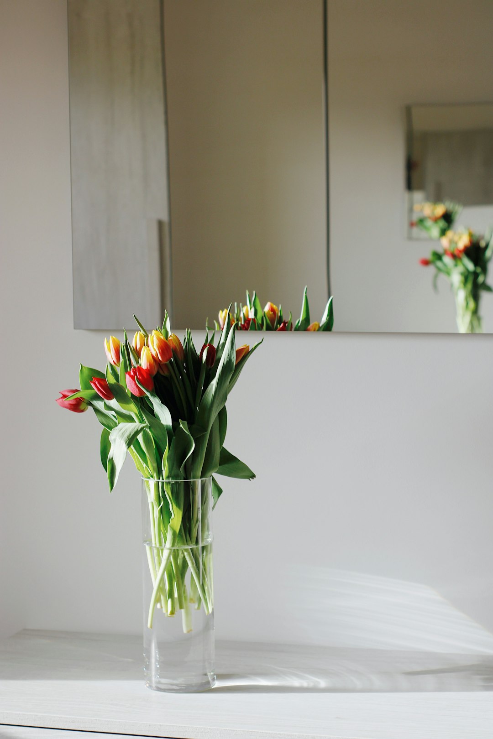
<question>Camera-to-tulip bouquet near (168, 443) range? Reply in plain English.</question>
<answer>The depth at the tulip bouquet near (168, 443) is 1.54 metres.</answer>
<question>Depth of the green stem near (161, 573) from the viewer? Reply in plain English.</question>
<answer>The depth of the green stem near (161, 573) is 1.55 metres.</answer>
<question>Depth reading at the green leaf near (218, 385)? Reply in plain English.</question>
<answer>From where the picture was taken, the green leaf near (218, 385) is about 1.53 metres away.</answer>
